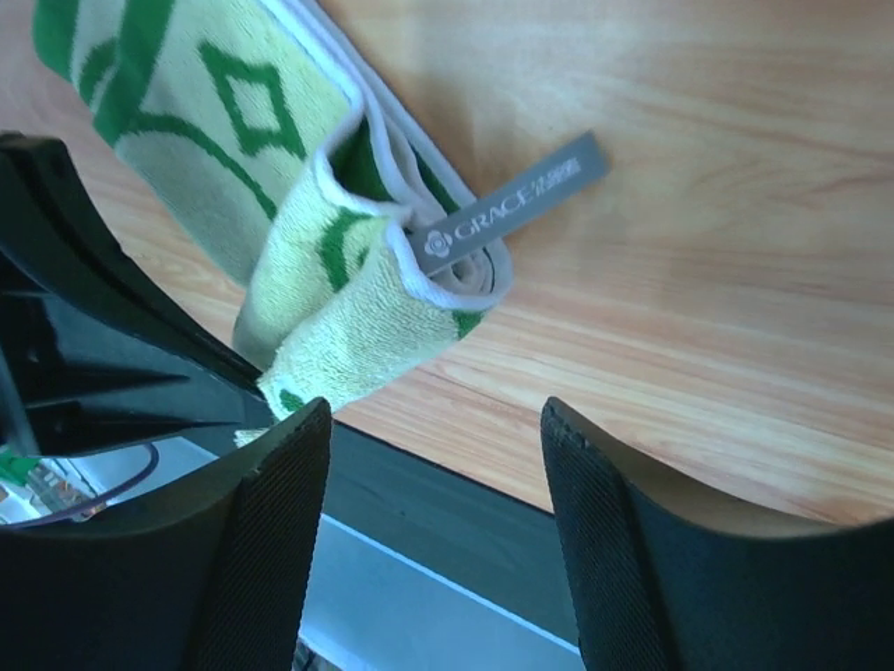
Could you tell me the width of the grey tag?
1.1cm.
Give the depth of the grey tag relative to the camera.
14.5cm.
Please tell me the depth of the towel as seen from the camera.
19.7cm.
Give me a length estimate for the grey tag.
5.8cm.
